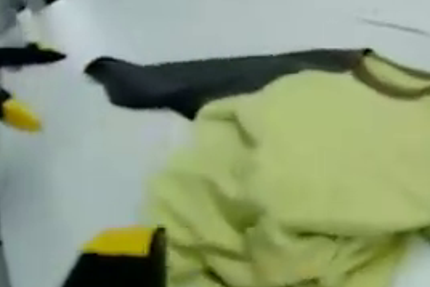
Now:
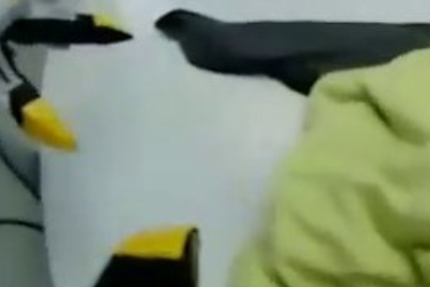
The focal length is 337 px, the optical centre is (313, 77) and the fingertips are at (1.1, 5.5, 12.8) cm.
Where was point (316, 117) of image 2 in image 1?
[194, 138]
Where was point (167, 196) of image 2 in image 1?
[90, 208]
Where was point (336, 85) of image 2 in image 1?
[213, 112]
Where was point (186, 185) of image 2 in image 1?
[103, 199]
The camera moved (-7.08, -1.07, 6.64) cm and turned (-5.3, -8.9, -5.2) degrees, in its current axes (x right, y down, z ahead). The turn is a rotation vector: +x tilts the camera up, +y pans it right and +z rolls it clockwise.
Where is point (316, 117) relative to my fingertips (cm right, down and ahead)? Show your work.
In image 1: (194, 138)
Lens distortion: too large to triangulate
Depth by eye ≈ 26.5 cm
Right of the camera = (x − centre x) × depth / focal length = (316 − 313) × 26.5 / 337 = 0.2 cm
Down from the camera = (y − centre y) × depth / focal length = (117 − 77) × 26.5 / 337 = 3.1 cm
From the fingertips = (right, down, depth) − fingertips = (0.2, 3.1, 26.5) − (1.1, 5.5, 12.8) = (-0.9, -2.4, 13.7) cm
Would closing now pinch that exact spot? no
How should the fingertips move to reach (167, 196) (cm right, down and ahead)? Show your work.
In image 1: (90, 208)
Lens distortion: too large to triangulate
Depth by eye ≈ 23.1 cm
Right of the camera ≈ -11.3 cm
Down from the camera ≈ 9.2 cm
From the fingertips = (right, down, depth) − fingertips = (-11.3, 9.2, 23.1) − (1.1, 5.5, 12.8) = (-12.4, 3.7, 10.3) cm
Would closing now pinch that exact spot? no
